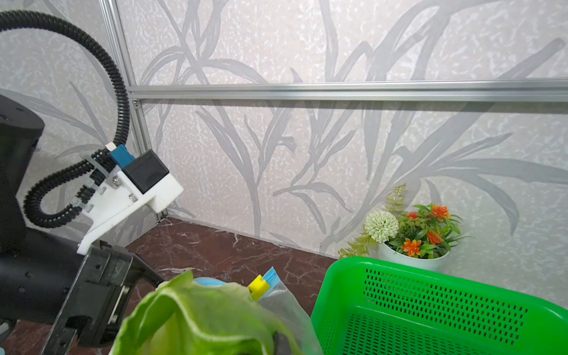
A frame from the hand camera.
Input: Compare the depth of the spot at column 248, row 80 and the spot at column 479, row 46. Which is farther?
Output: spot at column 248, row 80
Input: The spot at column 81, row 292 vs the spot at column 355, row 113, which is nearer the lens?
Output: spot at column 81, row 292
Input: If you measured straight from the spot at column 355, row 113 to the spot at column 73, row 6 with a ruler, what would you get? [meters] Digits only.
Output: 0.723
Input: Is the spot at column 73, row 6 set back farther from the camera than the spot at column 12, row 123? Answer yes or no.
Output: Yes
